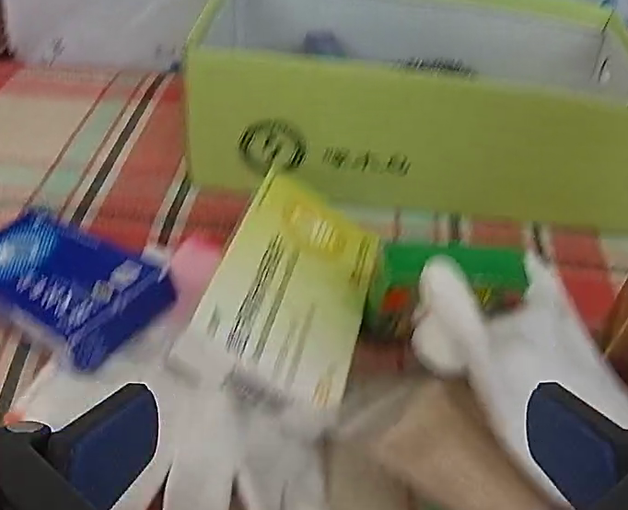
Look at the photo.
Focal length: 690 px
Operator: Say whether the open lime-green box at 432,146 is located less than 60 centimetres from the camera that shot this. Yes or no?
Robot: yes
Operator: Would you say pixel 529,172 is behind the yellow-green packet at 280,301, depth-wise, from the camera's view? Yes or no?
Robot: yes
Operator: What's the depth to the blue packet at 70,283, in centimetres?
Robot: 27.2 centimetres
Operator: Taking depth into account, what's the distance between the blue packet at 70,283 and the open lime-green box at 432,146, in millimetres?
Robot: 193 millimetres
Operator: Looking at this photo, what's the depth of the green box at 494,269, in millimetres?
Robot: 271 millimetres
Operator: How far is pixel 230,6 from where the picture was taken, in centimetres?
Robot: 41.9 centimetres
